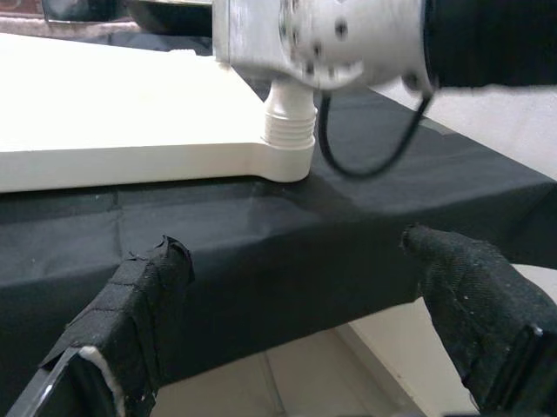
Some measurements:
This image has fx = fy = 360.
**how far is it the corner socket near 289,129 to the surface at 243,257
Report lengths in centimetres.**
11.2

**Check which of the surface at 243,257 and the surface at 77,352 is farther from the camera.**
surface at 243,257

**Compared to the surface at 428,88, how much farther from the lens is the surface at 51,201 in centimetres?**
9.4

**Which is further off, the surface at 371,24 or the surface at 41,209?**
surface at 41,209

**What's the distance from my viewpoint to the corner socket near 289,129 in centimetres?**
28.7

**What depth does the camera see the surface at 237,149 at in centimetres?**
29.7

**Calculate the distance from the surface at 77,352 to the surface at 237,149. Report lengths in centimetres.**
24.9

